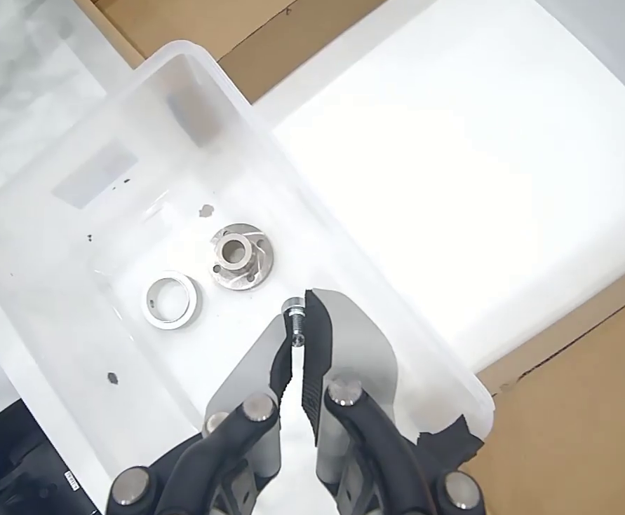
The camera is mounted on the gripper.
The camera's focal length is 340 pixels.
| the point at (382, 488) depth estimate | 6.2 cm |
| estimated depth of the point at (506, 420) | 25.3 cm |
| the point at (462, 439) camera range | 17.2 cm |
